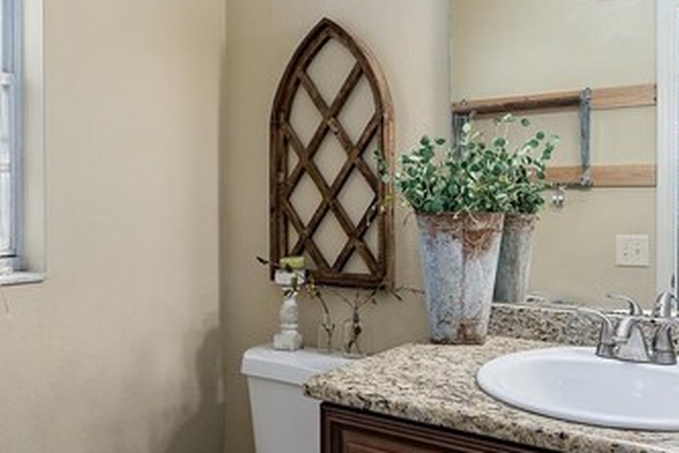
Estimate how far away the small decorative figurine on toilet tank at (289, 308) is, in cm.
198.6
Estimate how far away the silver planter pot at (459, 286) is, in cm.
159.2
